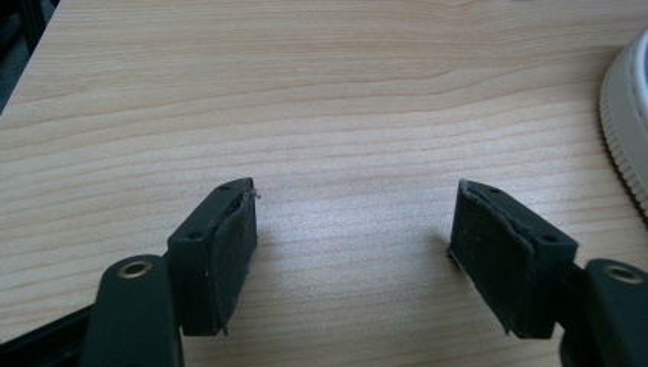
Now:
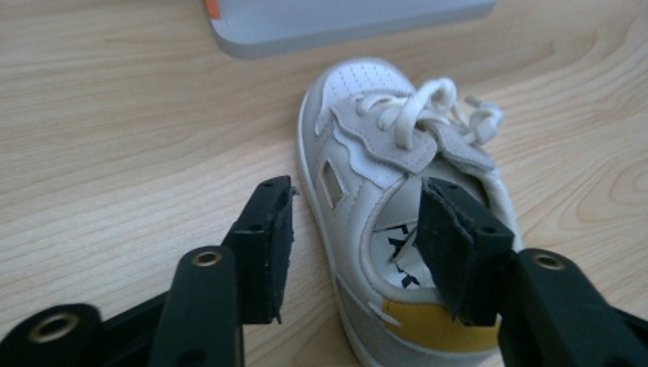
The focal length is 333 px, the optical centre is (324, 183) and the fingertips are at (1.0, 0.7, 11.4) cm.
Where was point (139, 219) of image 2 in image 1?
[388, 154]
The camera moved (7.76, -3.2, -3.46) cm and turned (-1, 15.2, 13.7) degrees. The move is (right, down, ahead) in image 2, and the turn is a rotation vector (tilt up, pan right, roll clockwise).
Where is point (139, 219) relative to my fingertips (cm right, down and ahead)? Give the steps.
Match in image 1: (388, 154)
Lens distortion: small
With the camera's turn undone = (388, 154) rotated by (1, -15.2, -13.7) degrees = (290, 145)
Shift in x = 290 - 139 = 151 px
Pixels from centre = 290 - 324 = -34 px
Depth = (focal length · move right - pixels from centre · move ahead) / shift = (333 · 7.76 - (-34) · (-3.46)) / 151 = (2584.08 - 117.64) / 151 = 2466.44 / 151 = 16.3 cm
Right of the camera = (x - centre x) · depth / focal length = (139 - 324) · 16.3 / 333 = -9.1 cm
Down from the camera = (y - centre y) · depth / focal length = (219 - 183) · 16.3 / 333 = 1.8 cm
From the fingertips = (right, down, depth) - fingertips = (-9.1, 1.8, 16.3) - (1.0, 0.7, 11.4) = (-10.1, 1.1, 4.9) cm
Between the fingers? no
